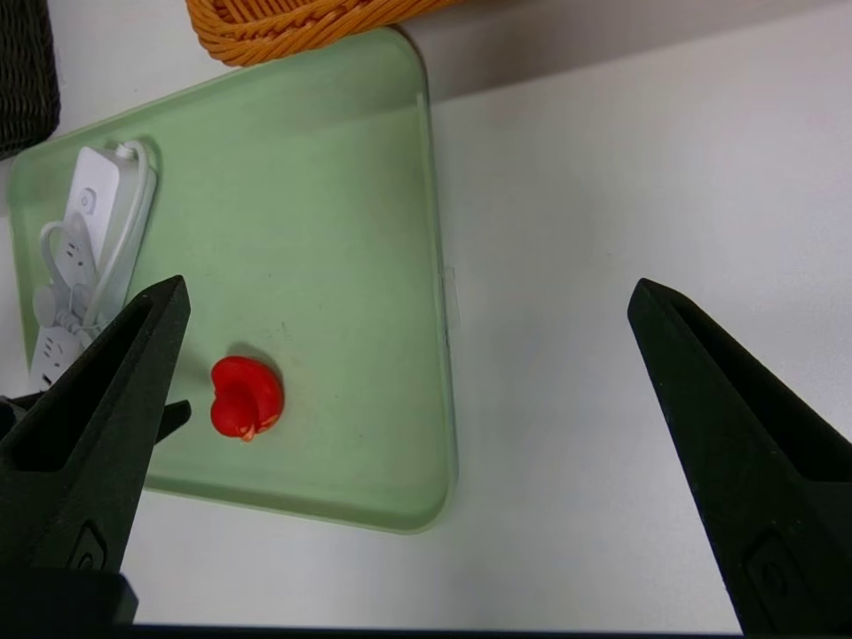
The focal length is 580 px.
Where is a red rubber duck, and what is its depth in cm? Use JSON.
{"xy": [248, 405], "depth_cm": 33.5}
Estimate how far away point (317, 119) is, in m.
0.325
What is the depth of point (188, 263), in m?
0.388
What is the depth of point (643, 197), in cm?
24.6
